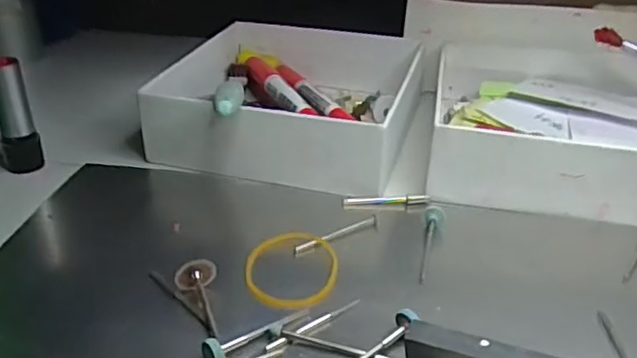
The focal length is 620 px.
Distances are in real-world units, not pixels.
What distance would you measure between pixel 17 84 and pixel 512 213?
255 mm

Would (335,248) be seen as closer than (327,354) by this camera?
No

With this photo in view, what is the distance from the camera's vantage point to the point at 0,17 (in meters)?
0.443

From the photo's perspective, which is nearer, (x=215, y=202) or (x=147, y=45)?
(x=215, y=202)

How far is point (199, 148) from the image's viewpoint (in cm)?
32.5

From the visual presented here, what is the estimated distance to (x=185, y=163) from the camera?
13.02 inches

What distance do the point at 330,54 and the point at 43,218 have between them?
8.19 inches

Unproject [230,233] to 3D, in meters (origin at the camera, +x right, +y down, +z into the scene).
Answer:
(-0.047, 0.029, 0.332)

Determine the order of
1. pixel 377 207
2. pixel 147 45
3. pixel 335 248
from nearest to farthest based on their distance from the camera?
pixel 335 248 < pixel 377 207 < pixel 147 45

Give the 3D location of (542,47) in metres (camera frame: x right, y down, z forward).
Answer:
(0.142, -0.084, 0.396)

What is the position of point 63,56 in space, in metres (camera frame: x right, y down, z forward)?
(-0.195, -0.094, 0.477)

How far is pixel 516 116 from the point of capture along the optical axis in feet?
1.128

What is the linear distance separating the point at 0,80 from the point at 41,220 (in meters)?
0.075

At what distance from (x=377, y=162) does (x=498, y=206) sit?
6.4 centimetres

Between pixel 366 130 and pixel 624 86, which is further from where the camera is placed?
pixel 624 86

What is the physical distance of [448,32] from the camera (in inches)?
15.89

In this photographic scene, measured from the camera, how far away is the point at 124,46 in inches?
19.84

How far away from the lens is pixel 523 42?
0.398 meters

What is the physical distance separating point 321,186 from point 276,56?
0.479 feet

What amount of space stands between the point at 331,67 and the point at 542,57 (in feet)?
0.443

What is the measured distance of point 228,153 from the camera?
324 mm

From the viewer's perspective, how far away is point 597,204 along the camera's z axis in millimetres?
293

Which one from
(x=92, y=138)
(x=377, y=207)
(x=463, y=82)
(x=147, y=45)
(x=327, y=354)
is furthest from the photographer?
(x=147, y=45)
